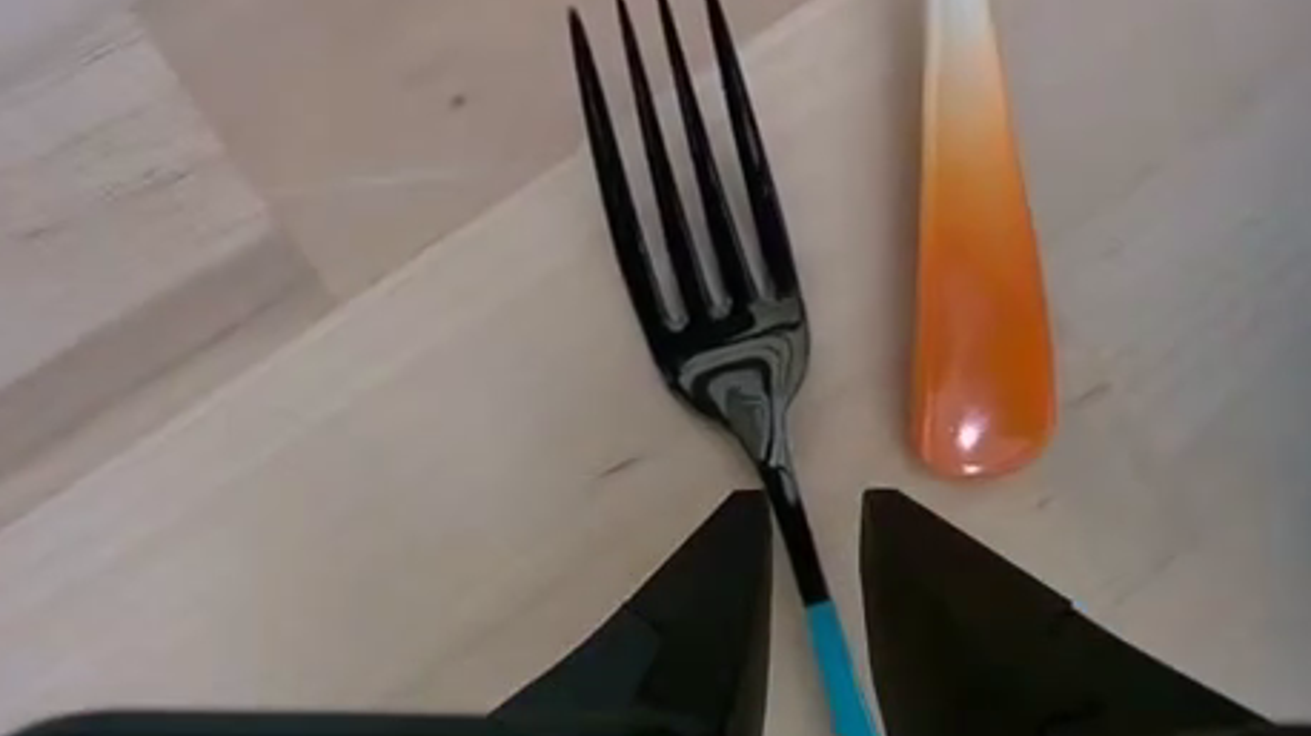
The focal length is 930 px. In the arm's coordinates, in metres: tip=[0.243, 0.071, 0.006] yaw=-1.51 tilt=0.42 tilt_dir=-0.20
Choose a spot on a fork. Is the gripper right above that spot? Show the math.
Fork: pixel (731, 345)
Going straight down, the gripper lands at: (785, 512)
Offset right in the picture ≈ -0.008 m
Offset up in the picture ≈ 0.024 m
Picture right, in the arm's axes = (cos(yaw), sin(yaw)) = (cos(-1.51), sin(-1.51)) = (0.061, -0.998)
Picture up, in the arm's axes = (-sin(yaw), cos(yaw)) = (0.998, 0.061)
Move = offset right · picture right + offset up · picture up = -0.008 · (0.061, -0.998) + 0.024 · (0.998, 0.061) = (0.023, 0.009) m
Goal = tip + move = (0.243, 0.071) + (0.023, 0.009) = (0.266, 0.080) m
Length of the move = √(0.023² + 0.009²) = 0.025 m
Lined up (within 0.02 m)? 0.025 ≥ 0.02, so no
